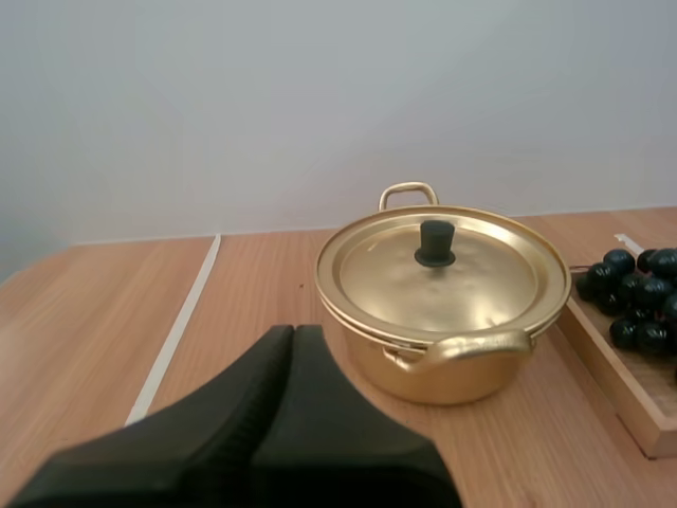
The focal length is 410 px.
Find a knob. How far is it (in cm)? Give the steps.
Position in the image: (435, 242)
Endpoints: (435, 220), (435, 267)
Size in pixels = 267 - 220 = 47 px
True size ≈ 3.2 cm
Depth = focal length * true size / size in pixels = 410 * 3.2 / 47 = 27.9 cm
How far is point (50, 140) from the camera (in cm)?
44.0
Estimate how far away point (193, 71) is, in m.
0.409
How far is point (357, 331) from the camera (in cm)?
24.8
